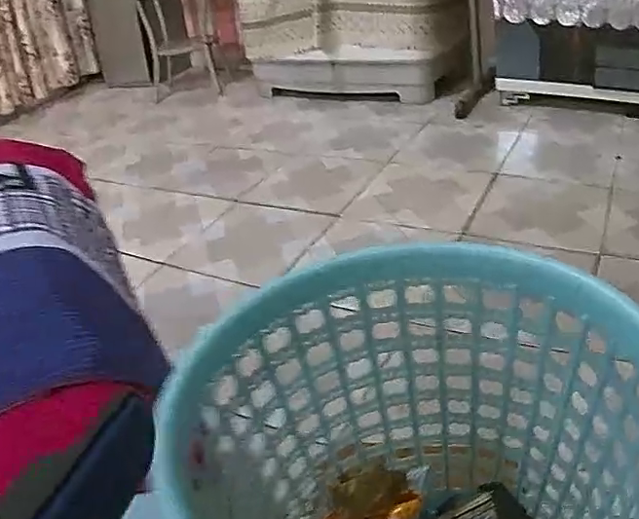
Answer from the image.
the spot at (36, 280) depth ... 38 centimetres
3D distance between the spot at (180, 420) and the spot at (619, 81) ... 181 centimetres
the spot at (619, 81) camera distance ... 165 centimetres
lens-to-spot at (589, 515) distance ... 32 centimetres
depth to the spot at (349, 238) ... 133 centimetres
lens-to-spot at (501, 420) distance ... 39 centimetres
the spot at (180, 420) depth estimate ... 28 centimetres
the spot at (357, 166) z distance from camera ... 163 centimetres
